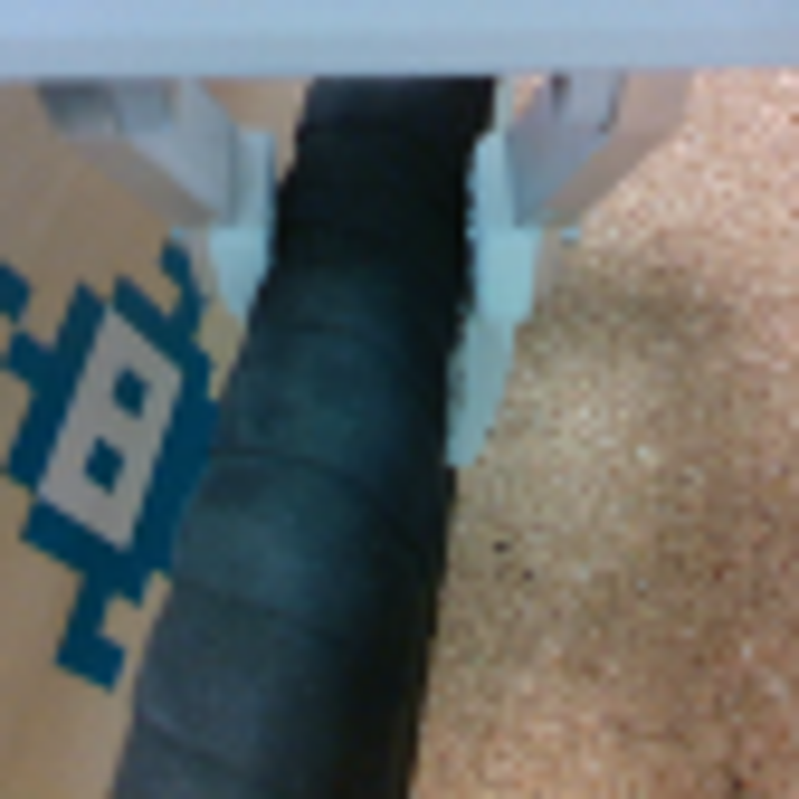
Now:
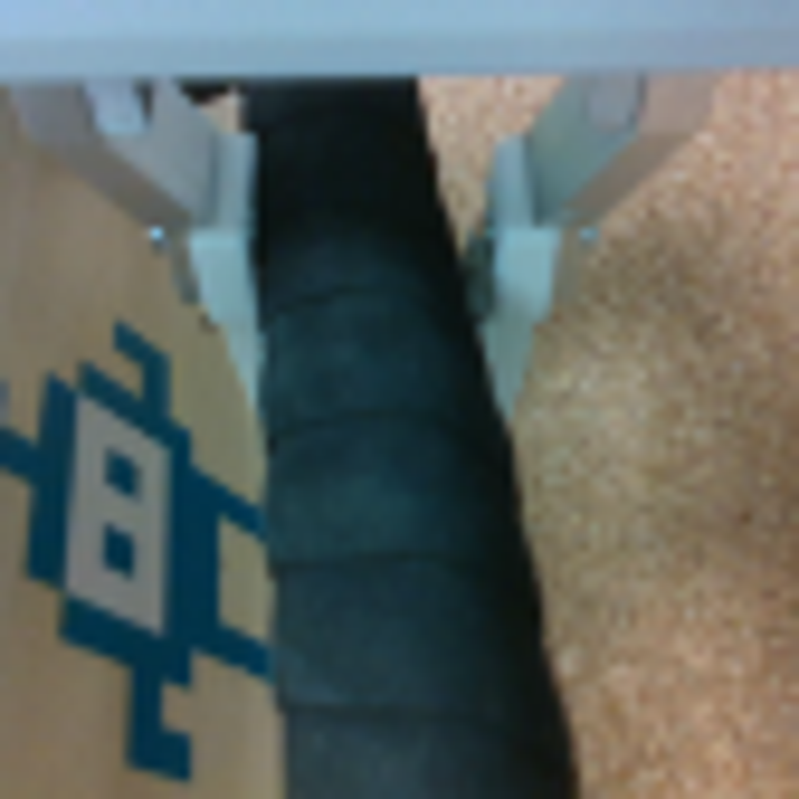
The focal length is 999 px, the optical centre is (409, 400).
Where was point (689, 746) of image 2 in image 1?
out of view
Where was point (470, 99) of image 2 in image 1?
out of view
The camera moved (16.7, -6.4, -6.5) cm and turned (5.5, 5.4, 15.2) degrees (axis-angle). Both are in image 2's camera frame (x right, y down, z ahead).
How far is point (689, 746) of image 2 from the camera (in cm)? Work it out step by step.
In image 1: out of view, so can't triangulate
Depth: about 22.9 cm
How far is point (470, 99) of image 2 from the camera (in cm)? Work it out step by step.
In image 1: out of view, so can't triangulate
Depth: about 33.1 cm
